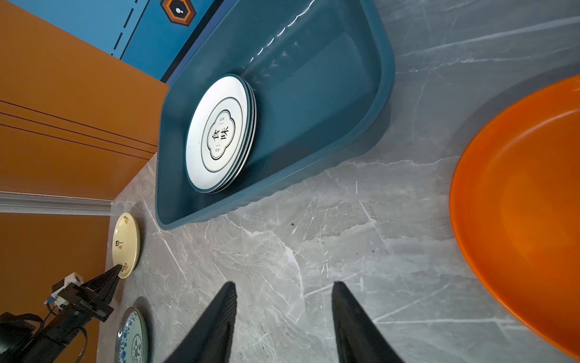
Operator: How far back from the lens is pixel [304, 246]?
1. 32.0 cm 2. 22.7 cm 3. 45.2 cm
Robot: 2.
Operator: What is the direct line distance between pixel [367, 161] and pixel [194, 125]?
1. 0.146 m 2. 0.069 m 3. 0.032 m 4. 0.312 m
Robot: 4.
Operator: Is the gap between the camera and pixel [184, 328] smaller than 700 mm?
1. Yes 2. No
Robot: 1.
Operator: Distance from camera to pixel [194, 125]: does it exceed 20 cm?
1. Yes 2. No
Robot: 1.
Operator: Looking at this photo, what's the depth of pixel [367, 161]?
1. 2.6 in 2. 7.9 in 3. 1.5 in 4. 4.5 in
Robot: 2.
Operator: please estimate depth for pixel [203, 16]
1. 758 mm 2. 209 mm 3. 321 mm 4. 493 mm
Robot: 3.
